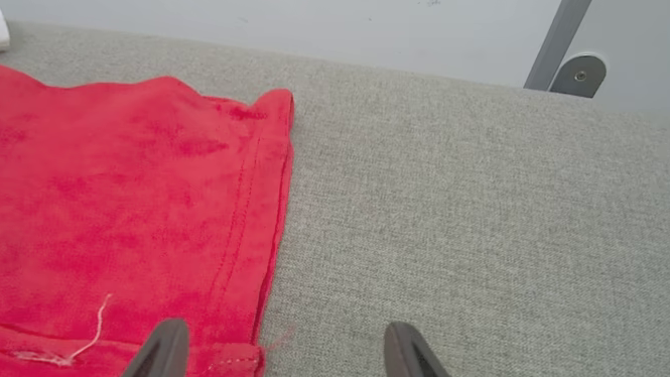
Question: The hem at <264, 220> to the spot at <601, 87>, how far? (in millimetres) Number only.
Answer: 516

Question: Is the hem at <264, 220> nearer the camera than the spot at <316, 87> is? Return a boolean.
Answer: True

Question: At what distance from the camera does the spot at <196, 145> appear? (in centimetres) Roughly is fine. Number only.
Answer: 23

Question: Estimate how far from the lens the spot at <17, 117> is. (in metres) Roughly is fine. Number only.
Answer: 0.22

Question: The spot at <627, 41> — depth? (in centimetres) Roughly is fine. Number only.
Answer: 55

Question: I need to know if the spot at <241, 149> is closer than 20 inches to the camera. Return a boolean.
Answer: True

